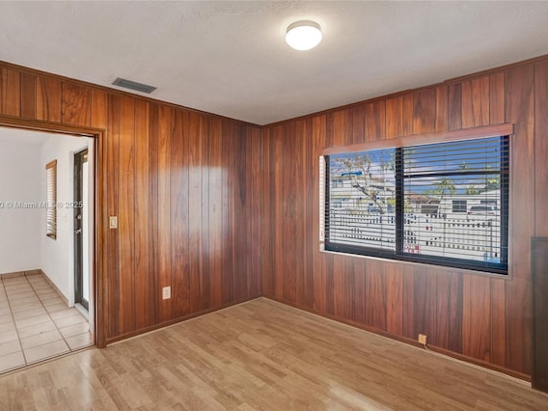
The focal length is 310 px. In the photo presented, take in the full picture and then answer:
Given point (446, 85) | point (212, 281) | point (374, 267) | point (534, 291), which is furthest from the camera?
point (212, 281)

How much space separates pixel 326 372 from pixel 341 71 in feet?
8.22

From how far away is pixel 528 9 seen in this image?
175 centimetres

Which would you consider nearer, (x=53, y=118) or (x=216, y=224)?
(x=53, y=118)

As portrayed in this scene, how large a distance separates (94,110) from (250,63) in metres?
1.58

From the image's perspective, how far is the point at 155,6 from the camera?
5.52 ft

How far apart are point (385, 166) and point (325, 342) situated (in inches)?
74.9

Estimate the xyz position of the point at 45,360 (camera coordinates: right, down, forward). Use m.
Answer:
(-2.02, 1.37, 2.66)

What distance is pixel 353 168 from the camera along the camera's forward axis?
3.50 m

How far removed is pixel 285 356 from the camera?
9.14 feet

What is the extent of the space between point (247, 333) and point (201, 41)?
9.09 feet

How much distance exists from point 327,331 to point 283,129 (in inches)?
101

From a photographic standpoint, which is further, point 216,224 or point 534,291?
point 216,224

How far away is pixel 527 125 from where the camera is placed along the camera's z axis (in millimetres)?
2411

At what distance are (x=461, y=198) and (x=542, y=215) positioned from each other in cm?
55

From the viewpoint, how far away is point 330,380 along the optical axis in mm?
2423

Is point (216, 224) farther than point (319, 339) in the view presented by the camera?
Yes

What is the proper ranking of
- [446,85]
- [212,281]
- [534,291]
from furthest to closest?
[212,281] → [446,85] → [534,291]

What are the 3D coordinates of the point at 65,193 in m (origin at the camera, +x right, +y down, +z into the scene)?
(-2.94, -0.17, 4.24)

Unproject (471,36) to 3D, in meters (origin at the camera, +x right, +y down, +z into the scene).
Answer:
(1.29, -1.11, 2.02)

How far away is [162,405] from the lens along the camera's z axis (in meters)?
2.12

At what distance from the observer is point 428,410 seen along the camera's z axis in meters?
2.09

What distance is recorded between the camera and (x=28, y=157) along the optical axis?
5590 mm
